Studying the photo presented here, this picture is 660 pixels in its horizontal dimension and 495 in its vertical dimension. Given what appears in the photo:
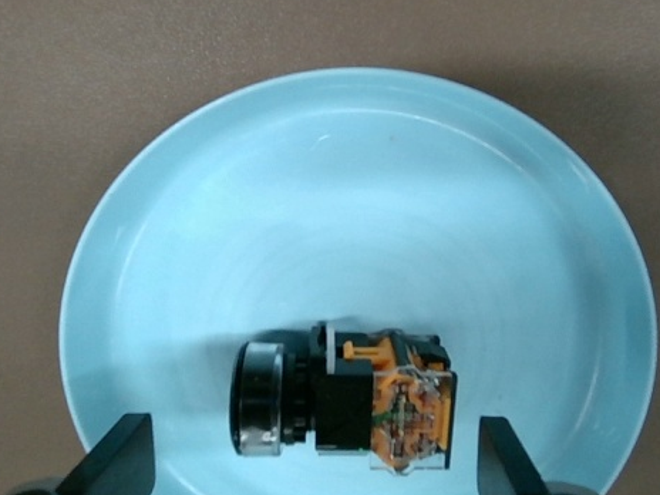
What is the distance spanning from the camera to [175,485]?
200 mm

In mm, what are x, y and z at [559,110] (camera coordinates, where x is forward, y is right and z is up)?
(169, 72, 43)

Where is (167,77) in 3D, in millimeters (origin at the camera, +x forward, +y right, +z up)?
(173, -51, 53)

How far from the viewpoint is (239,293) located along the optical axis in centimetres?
18.6

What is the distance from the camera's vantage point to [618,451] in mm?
175

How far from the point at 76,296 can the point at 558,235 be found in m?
0.15

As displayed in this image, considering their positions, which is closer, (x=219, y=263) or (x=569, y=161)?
(x=569, y=161)

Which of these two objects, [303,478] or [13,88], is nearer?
[13,88]

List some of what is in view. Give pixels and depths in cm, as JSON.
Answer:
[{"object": "light blue plate", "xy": [360, 205], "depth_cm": 17.6}, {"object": "orange switch", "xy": [381, 401], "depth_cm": 16.3}]

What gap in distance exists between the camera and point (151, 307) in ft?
0.61

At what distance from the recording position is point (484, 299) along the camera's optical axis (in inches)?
7.16

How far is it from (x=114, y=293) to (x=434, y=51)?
5.02 inches

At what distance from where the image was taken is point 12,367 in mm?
203

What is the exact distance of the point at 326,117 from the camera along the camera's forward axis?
168 mm

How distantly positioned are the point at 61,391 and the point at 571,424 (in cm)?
18.1

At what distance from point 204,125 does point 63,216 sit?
63 millimetres

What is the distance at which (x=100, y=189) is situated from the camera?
18.4 cm

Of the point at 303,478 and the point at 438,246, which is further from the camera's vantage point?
the point at 303,478
